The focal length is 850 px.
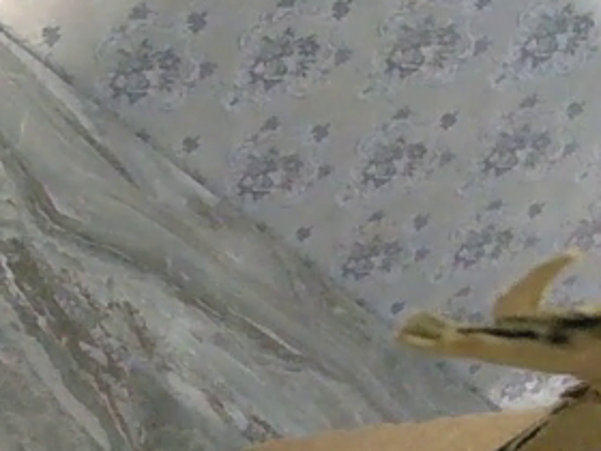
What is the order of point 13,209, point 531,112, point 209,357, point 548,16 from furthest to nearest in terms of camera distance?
point 531,112, point 548,16, point 209,357, point 13,209

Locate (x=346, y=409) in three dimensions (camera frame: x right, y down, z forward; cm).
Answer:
(2.8, 11.5, 53.1)

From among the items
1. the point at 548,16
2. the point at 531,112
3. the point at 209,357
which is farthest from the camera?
the point at 531,112

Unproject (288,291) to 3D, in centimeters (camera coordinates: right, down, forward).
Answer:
(-0.9, 4.5, 57.3)

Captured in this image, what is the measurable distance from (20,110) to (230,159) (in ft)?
0.549

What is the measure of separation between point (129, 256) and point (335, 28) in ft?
0.644

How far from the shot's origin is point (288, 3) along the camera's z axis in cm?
50.7

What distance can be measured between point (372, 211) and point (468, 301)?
136 millimetres

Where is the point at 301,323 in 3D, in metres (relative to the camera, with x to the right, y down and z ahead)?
(0.000, 0.065, 0.558)

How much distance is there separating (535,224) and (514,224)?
0.057 ft

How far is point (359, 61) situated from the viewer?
0.541 meters

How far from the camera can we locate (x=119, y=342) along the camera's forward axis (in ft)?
1.255

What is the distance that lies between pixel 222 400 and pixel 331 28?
23.9 centimetres

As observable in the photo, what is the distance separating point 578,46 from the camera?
0.565m

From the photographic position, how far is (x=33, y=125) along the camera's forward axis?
44.0 centimetres

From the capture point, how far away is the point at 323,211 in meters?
0.613

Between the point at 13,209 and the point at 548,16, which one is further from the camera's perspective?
the point at 548,16

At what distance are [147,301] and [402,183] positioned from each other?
0.249 m

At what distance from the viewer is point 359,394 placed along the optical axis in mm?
560

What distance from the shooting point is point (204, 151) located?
56.2 centimetres

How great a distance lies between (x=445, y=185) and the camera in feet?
2.030

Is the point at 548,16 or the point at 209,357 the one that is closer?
the point at 209,357
